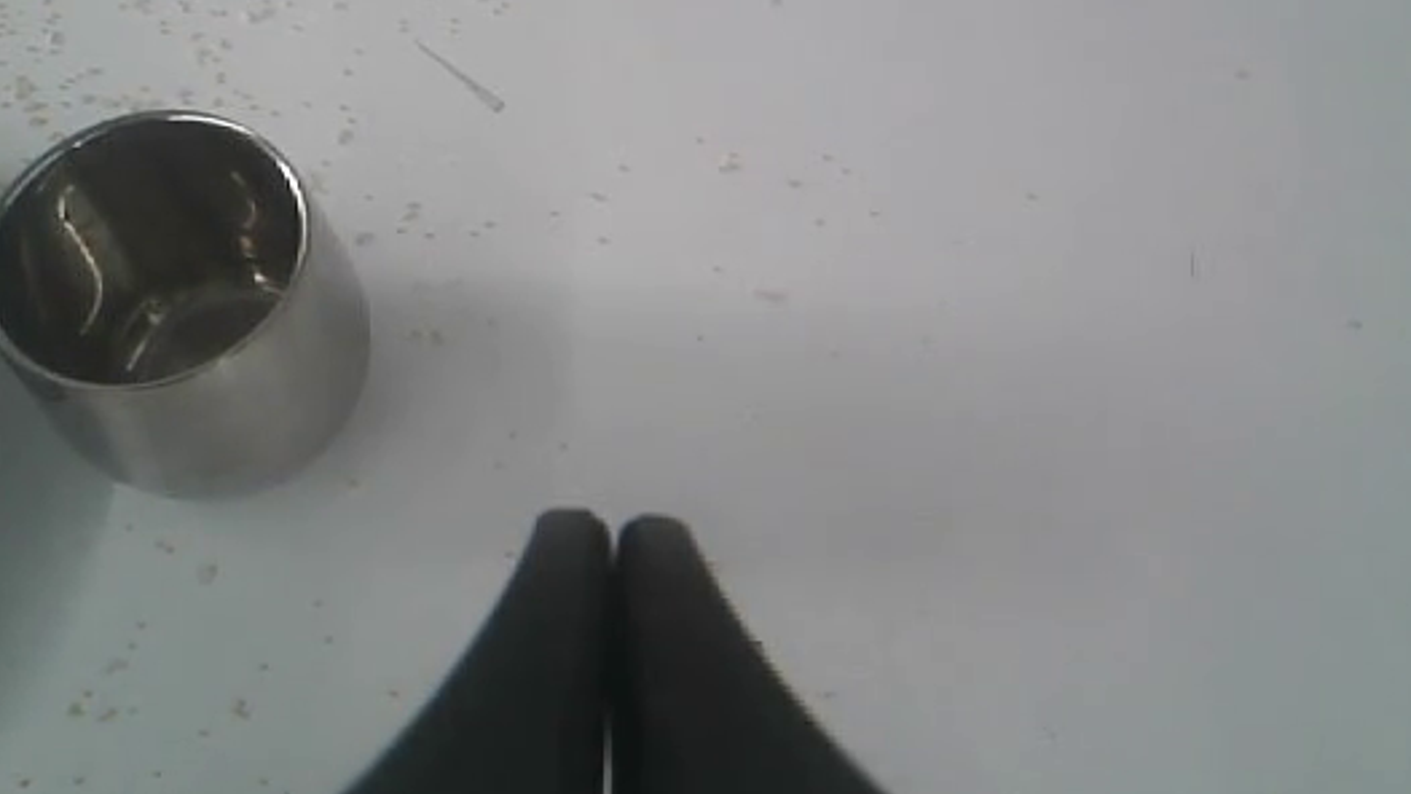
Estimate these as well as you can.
(1) Planning a pinch grasp on the small steel cup @ (170, 299): how wide is it? Answer in cm.
Solution: For the small steel cup @ (170, 299), the width is 7.0cm.
